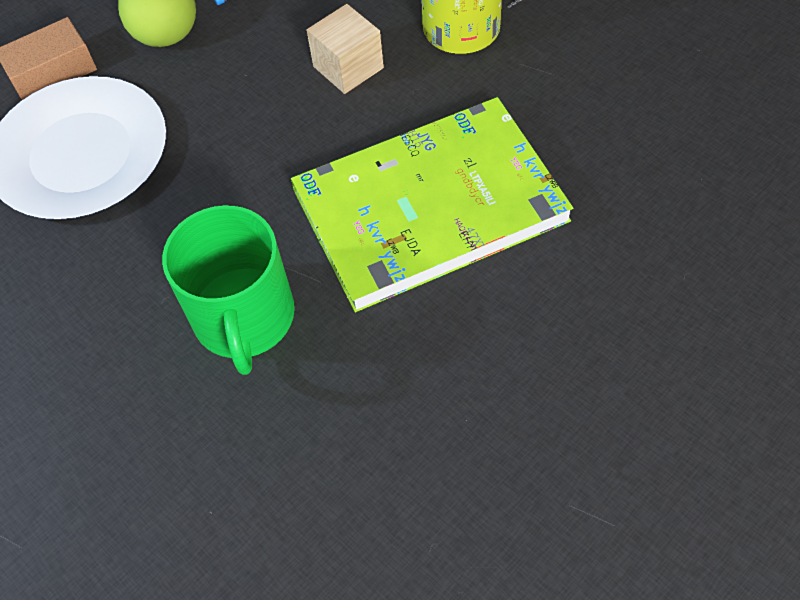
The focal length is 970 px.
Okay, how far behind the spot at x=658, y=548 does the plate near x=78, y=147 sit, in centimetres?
21.4
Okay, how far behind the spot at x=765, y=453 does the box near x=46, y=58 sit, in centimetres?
20.0
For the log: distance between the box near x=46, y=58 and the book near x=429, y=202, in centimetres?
40.5
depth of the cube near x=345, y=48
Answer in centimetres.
89.8
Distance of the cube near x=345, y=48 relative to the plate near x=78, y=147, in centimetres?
26.9
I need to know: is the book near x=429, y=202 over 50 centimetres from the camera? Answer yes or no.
Yes
